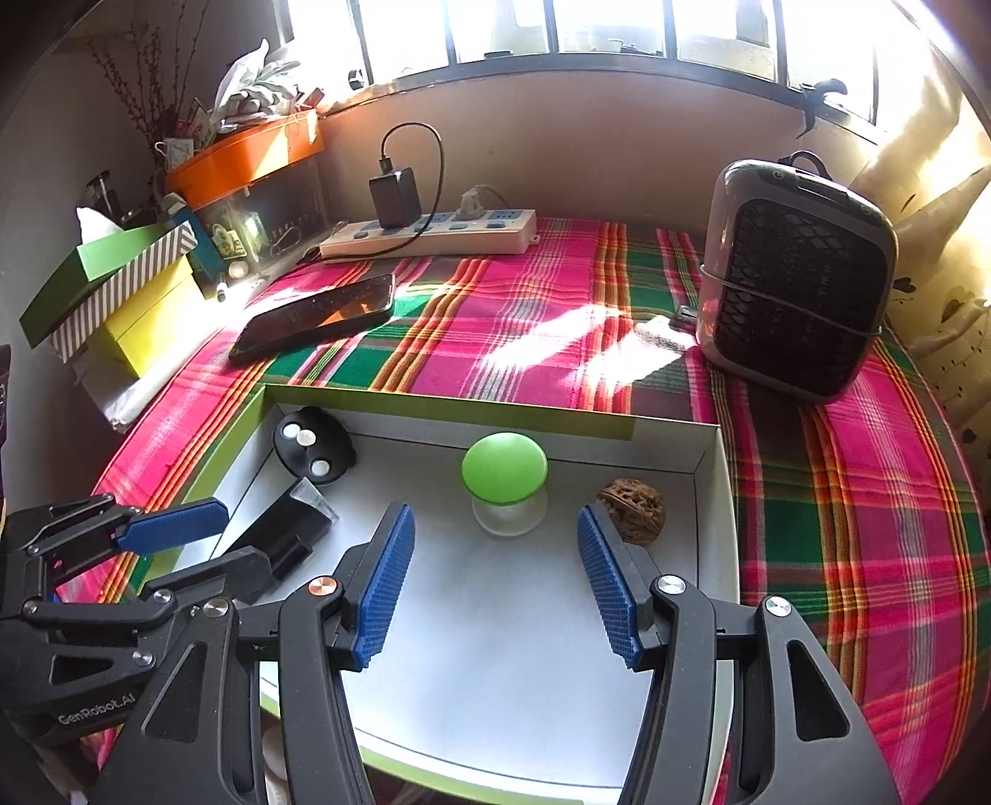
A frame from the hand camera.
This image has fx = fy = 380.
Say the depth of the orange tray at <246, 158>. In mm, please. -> 333 mm.
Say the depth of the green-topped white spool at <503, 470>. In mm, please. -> 145 mm.
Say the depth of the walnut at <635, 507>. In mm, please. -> 134 mm.
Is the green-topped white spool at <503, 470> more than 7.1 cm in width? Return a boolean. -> False
